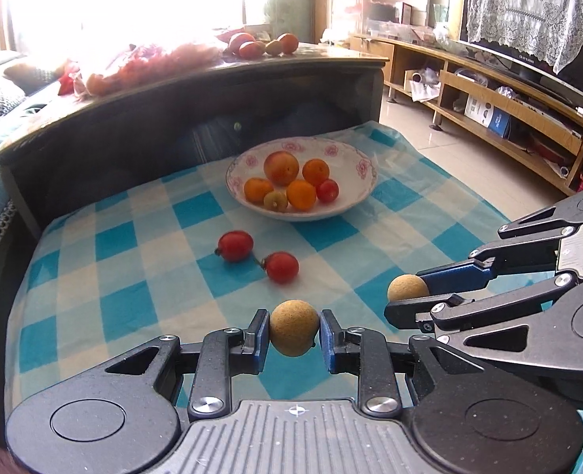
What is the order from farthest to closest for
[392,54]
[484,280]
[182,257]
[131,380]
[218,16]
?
1. [218,16]
2. [392,54]
3. [182,257]
4. [484,280]
5. [131,380]

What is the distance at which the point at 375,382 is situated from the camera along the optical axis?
0.220ft

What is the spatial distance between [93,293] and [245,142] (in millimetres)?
309

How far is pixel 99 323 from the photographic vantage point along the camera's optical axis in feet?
0.749

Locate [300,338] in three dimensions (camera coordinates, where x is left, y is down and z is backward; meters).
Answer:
(-0.004, 0.049, -0.138)

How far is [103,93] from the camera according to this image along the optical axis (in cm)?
31.1

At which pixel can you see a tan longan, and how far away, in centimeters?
(294, 327), 13.9 centimeters

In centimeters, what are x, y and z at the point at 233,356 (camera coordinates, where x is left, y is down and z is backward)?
(2.1, 4.4, -10.1)

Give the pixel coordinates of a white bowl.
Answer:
(356, 168)

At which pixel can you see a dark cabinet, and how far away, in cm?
(178,112), 36.2 cm

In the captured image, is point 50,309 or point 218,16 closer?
point 50,309

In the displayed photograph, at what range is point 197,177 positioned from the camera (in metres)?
0.410

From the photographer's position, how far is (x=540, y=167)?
805 mm

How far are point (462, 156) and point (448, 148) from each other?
3.32 inches

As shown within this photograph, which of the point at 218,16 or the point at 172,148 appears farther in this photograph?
the point at 218,16

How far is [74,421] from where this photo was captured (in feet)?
0.131

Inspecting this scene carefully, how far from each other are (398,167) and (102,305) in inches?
16.32

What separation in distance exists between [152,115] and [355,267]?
32.5 centimetres

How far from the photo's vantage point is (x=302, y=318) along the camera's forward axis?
5.55 inches

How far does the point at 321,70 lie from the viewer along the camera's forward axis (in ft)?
1.335
